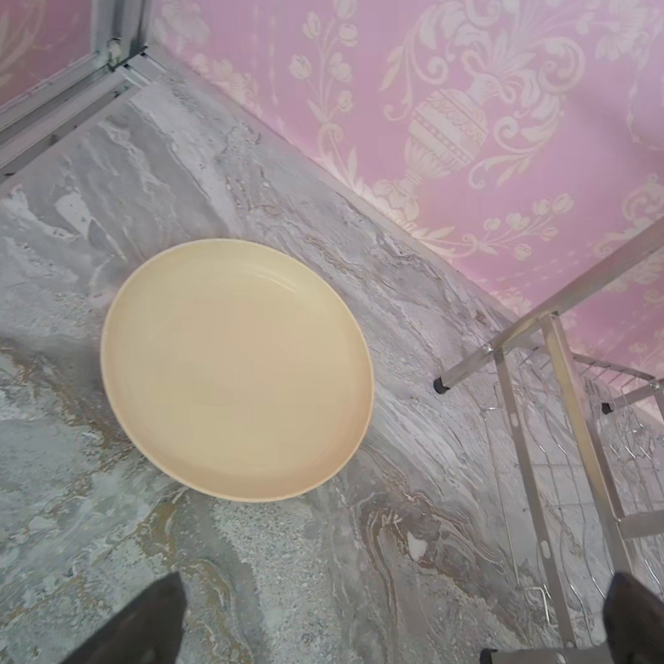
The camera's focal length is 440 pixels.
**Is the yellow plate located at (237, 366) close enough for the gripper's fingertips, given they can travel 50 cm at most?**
yes

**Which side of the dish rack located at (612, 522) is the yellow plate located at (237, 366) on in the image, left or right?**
left

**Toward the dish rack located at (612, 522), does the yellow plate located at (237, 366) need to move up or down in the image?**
down

